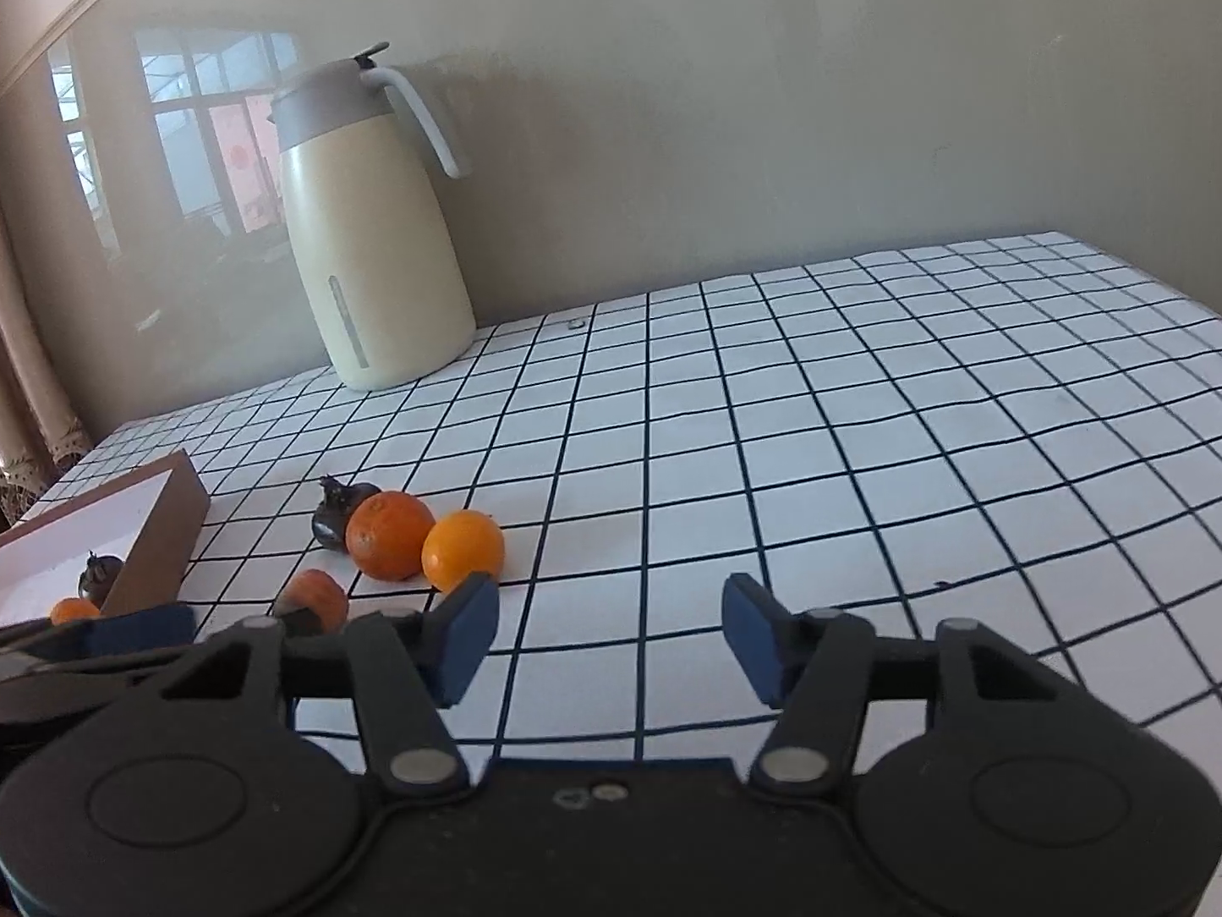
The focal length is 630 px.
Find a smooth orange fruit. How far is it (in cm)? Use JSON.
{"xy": [384, 535], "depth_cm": 26.3}
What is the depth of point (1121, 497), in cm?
20.2
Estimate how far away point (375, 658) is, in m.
0.08
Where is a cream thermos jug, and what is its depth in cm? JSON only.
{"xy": [375, 257], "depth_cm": 44.9}
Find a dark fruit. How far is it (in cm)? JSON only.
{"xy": [337, 505], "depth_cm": 30.0}
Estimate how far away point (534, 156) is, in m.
0.52
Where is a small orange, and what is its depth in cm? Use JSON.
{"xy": [464, 543], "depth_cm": 24.7}
